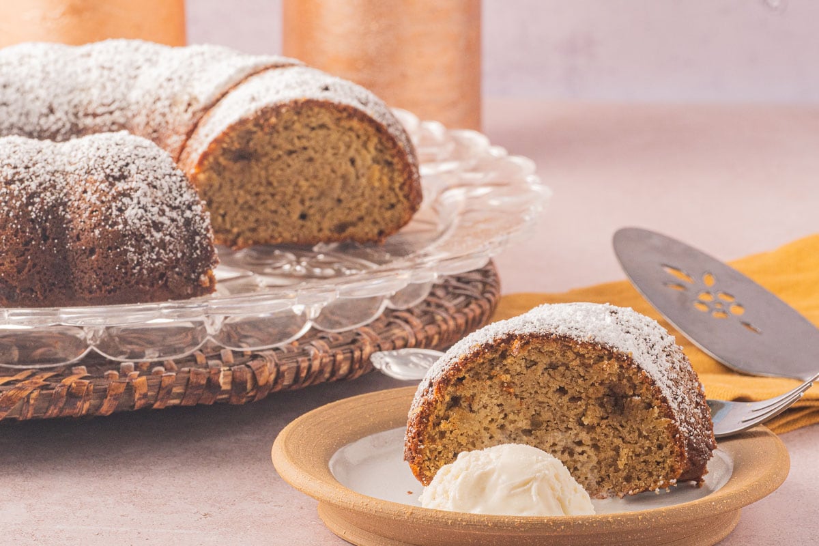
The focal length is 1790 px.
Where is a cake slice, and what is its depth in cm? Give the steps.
Position in the image: (569, 398)
Endpoints: (417, 391), (707, 409)
Size in pixels = √((707 − 417)² + (409 − 391)²) = 291 px
Real size ≈ 9.3 cm
Depth = focal length × real size / size in pixels = 1790 × 9.3 / 291 = 57.2 cm
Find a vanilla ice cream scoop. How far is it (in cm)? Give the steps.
Position in the image: (507, 484)
Endpoints: (431, 481), (587, 493)
Size in pixels = √((587 − 431)² + (493 − 481)²) = 156 px
Real size ≈ 4.7 cm
Depth = focal length × real size / size in pixels = 1790 × 4.7 / 156 = 53.9 cm
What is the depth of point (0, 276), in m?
0.692
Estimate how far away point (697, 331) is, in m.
0.732
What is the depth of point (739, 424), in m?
0.595
